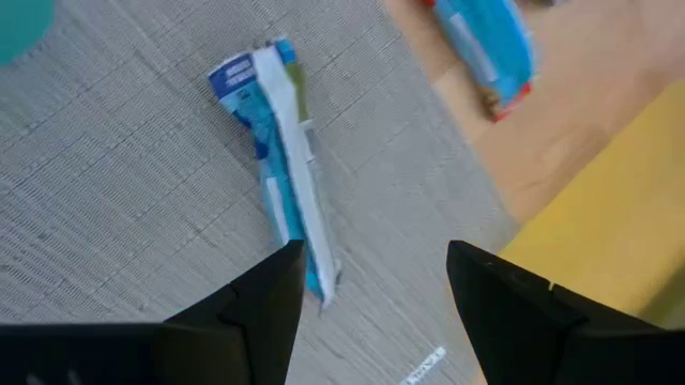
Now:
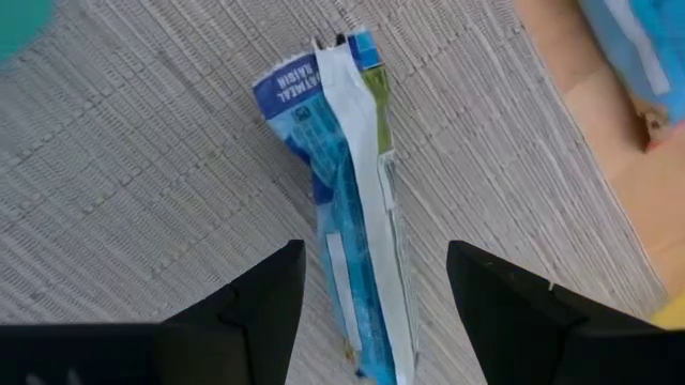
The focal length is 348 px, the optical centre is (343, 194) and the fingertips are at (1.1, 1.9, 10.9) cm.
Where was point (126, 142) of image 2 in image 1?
[113, 117]
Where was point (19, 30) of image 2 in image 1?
[28, 34]
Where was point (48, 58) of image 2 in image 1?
[51, 54]
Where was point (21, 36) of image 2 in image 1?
[30, 39]
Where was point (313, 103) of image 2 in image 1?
[251, 86]
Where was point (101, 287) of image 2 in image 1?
[95, 228]
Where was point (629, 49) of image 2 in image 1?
[469, 50]
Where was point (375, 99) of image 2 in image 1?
[294, 84]
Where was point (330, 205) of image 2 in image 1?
[267, 158]
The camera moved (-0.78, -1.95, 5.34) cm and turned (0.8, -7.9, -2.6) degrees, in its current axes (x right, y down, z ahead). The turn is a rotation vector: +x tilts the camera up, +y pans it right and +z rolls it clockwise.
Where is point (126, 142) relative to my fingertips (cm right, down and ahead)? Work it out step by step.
In image 1: (113, 117)
Lens distortion: small
Without the rotation = (113, 117) rotated by (-0.8, 7.9, 2.6) degrees = (180, 119)
Shift in x = 180 - 126 = 54 px
Pixels from centre = 180 - 343 = -163 px
Depth = (focal length × move right - pixels from centre × move ahead) / shift = (348 × (-0.78) - (-163) × 5.34) / 54 = (-271.44 - (-870.42)) / 54 = 598.98 / 54 = 11.1 cm
Right of the camera = (x - centre x) × depth / focal length = (126 - 343) × 11.1 / 348 = -6.9 cm
Down from the camera = (y - centre y) × depth / focal length = (142 - 194) × 11.1 / 348 = -1.7 cm
From the fingertips = (right, down, depth) - fingertips = (-6.9, -1.7, 11.1) - (1.1, 1.9, 10.9) = (-8.0, -3.6, 0.2) cm
Between the fingers? no
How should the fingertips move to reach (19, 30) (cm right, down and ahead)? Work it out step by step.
In image 1: (28, 34)
Lens distortion: small
Without the rotation = (28, 34) rotated by (-0.8, 7.9, 2.6) degrees = (114, 44)
Shift in x = 114 - 19 = 95 px
Pixels from centre = 114 - 343 = -229 px
Depth = (focal length × move right - pixels from centre × move ahead) / shift = (348 × (-0.78) - (-229) × 5.34) / 95 = (-271.44 - (-1222.86)) / 95 = 951.42 / 95 = 10.0 cm
Right of the camera = (x - centre x) × depth / focal length = (19 - 343) × 10.0 / 348 = -9.3 cm
Down from the camera = (y - centre y) × depth / focal length = (30 - 194) × 10.0 / 348 = -4.7 cm
From the fingertips = (right, down, depth) - fingertips = (-9.3, -4.7, 10.0) - (1.1, 1.9, 10.9) = (-10.4, -6.6, -0.9) cm
Between the fingers? no
